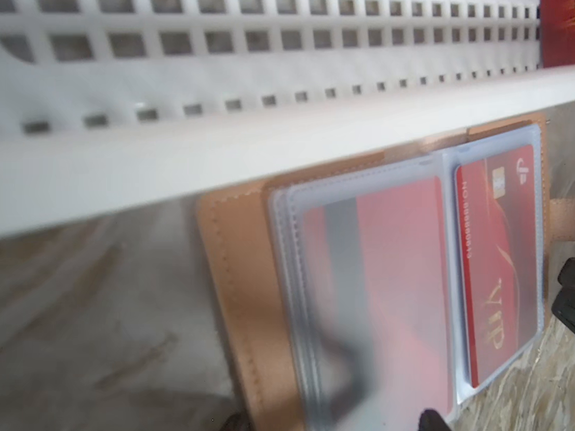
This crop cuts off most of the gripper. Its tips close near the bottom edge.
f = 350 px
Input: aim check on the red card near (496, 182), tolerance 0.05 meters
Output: No.
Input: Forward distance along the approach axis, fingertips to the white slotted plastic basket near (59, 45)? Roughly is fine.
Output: The white slotted plastic basket near (59, 45): 1 centimeter.
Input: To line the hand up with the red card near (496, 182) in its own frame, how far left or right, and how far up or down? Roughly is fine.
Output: The alignment correction needed for the red card near (496, 182) in the gripper's own frame is 6 centimeters right and 4 centimeters up.
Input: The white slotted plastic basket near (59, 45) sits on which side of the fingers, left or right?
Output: The answer is left.
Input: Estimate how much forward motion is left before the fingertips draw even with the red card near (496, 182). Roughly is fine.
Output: 7 centimeters more.
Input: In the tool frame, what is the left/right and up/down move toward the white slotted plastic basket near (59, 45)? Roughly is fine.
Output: The gripper should go 5 centimeters left and 9 centimeters up.
